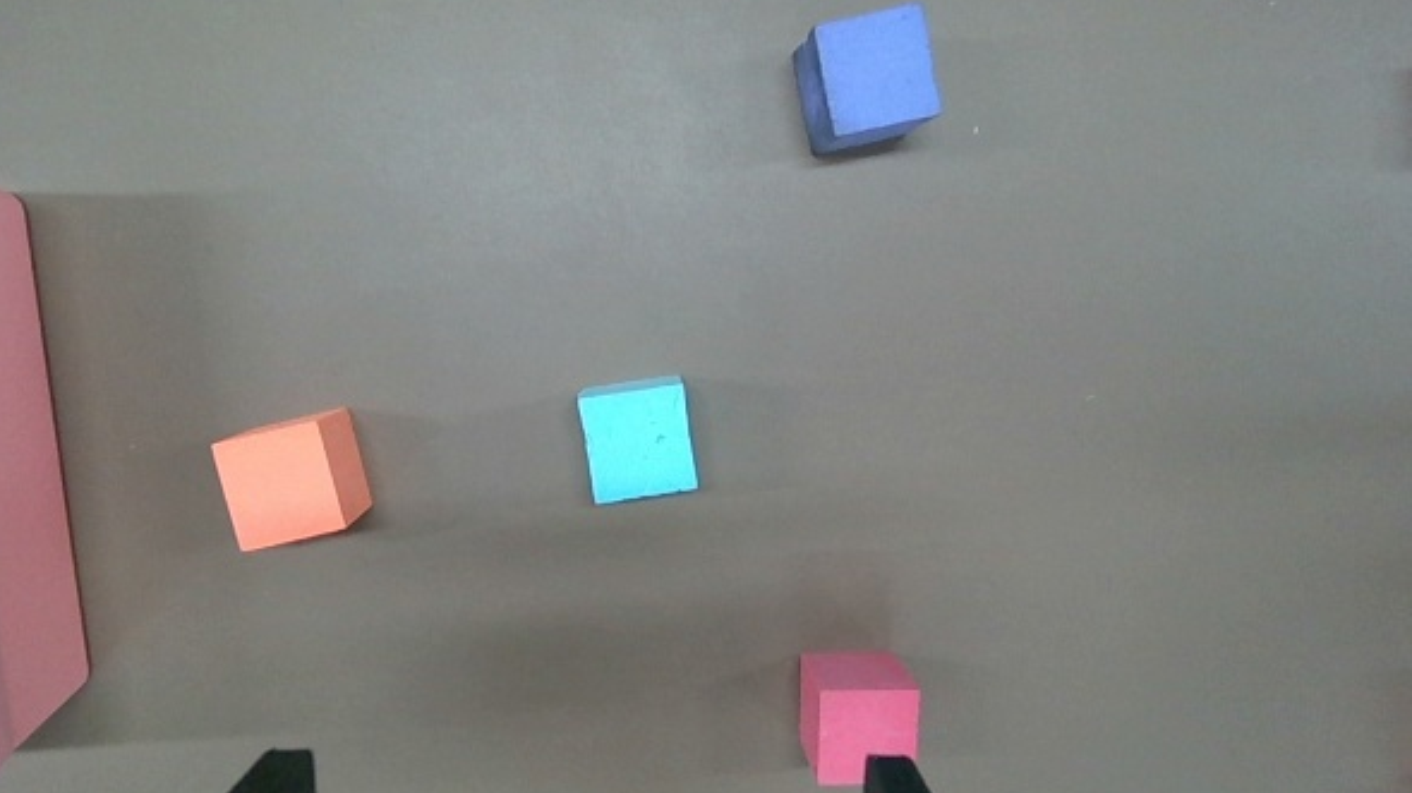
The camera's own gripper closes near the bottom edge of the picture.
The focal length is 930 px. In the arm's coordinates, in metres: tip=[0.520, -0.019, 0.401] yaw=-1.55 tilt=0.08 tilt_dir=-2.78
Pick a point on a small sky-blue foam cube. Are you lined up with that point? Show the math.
Small sky-blue foam cube: at (636, 432)
Where the gripper would land: (617, 439)
Offset right in the picture ≈ 0.011 m
Offset up in the picture ≈ 0.004 m
Picture right, in the arm's axes = (cos(yaw), sin(yaw)) = (cos(-1.55), sin(-1.55)) = (0.021, -1.000)
Picture up, in the arm's axes = (-sin(yaw), cos(yaw)) = (1.000, 0.021)
Move = offset right × picture right + offset up × picture up = 0.011 × (0.021, -1.000) + 0.004 × (1.000, 0.021) = (0.004, -0.011) m
New position = tip + move = (0.520, -0.019) + (0.004, -0.011) = (0.524, -0.030) m
Length of the move = √(0.004² + (-0.011)²) = 0.012 m
Lined up (within 0.02 m)? 0.012 < 0.02, so yes
